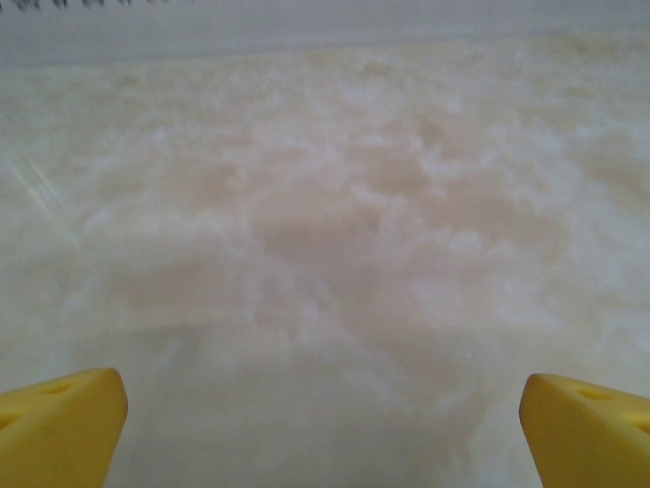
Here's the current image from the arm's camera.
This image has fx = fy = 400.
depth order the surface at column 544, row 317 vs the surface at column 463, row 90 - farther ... The surface at column 463, row 90.
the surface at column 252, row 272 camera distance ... 198 mm.
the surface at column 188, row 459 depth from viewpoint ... 142 mm.
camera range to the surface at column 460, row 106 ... 298 mm.
